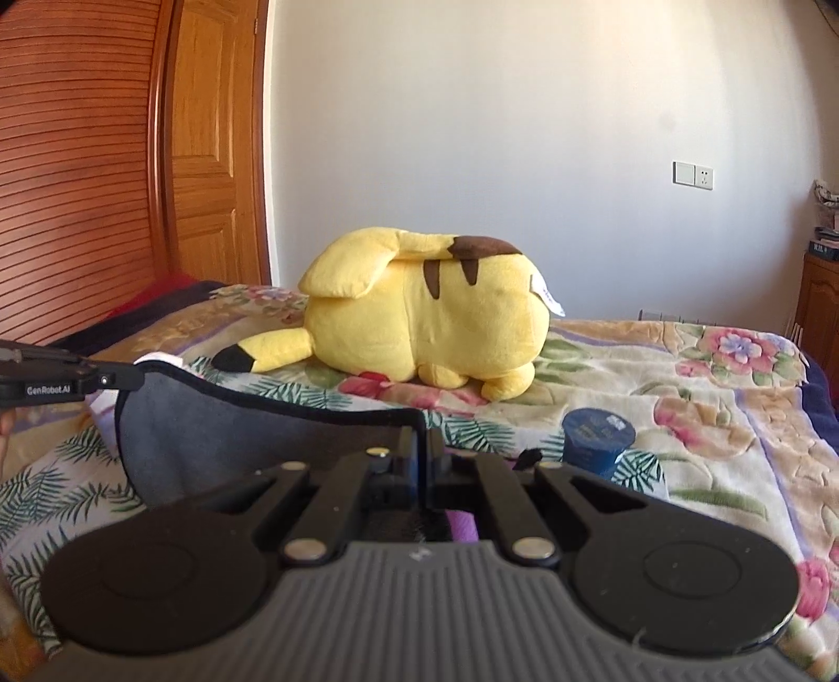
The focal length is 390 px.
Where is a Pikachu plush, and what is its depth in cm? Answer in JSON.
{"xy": [425, 326], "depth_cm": 53.1}
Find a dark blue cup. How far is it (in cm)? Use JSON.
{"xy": [598, 440], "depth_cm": 28.8}
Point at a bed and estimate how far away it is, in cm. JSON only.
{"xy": [707, 398], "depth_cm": 46.6}
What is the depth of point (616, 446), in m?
0.280
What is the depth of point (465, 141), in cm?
132.6
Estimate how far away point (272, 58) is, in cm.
144.3
